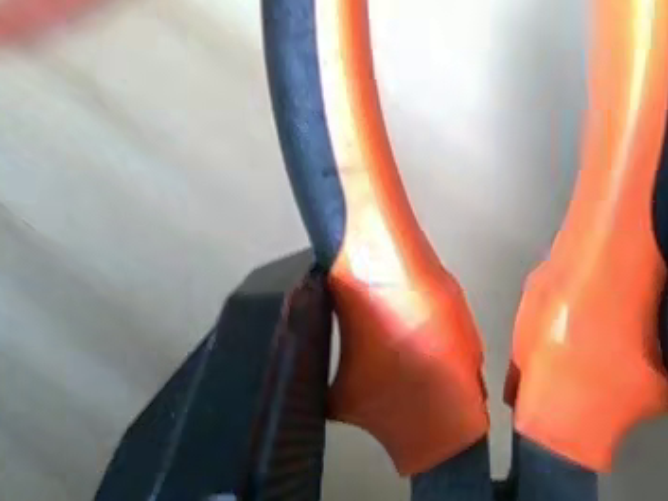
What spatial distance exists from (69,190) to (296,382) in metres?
0.11

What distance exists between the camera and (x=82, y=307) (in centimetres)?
16.0

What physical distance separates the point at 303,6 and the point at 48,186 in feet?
0.34

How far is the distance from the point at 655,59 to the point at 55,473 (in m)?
0.13

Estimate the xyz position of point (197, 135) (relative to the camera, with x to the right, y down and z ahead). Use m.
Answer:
(-0.029, -0.025, 0.166)

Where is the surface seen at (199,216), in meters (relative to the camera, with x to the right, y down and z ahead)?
(-0.028, -0.007, 0.162)

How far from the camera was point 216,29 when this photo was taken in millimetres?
170

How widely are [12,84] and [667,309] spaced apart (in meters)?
0.15

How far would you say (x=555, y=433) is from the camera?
0.08m

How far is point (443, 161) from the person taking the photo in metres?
0.16

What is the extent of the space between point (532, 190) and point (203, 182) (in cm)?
7.2

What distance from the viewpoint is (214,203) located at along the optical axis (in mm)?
163

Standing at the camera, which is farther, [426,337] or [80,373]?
[80,373]

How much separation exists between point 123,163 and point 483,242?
7.9 centimetres

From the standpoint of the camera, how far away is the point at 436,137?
0.16 meters

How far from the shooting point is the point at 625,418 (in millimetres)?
83

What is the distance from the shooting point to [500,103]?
16.4cm

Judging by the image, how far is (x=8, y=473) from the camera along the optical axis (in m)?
0.15

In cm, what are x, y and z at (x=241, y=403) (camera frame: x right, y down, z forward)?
(-0.8, 1.3, 6.7)

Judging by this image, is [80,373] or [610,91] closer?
[610,91]

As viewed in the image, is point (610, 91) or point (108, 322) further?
point (108, 322)
